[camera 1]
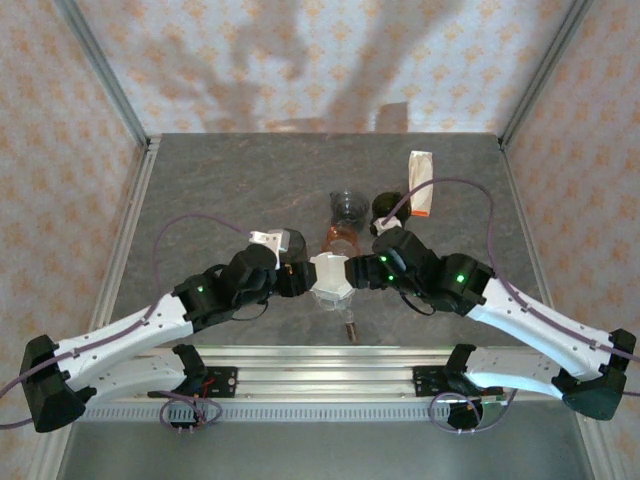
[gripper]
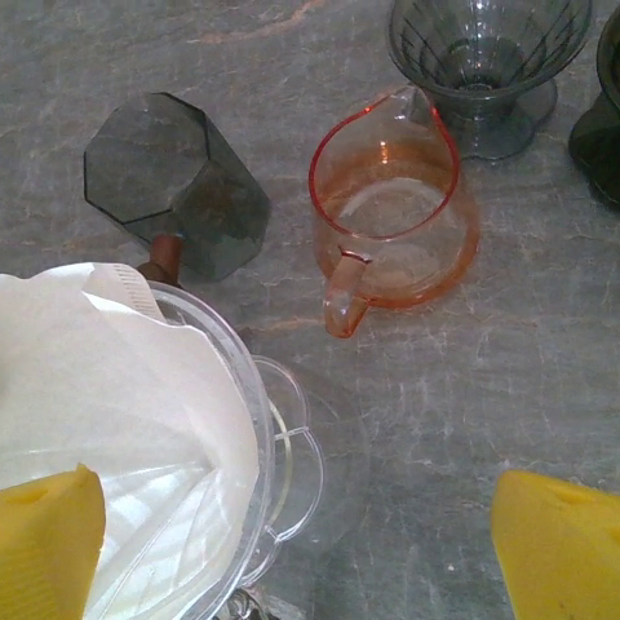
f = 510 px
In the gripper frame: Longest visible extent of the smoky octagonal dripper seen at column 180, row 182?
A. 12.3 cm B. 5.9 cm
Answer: A.
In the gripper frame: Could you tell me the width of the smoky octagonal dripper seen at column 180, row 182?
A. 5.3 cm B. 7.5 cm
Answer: B.
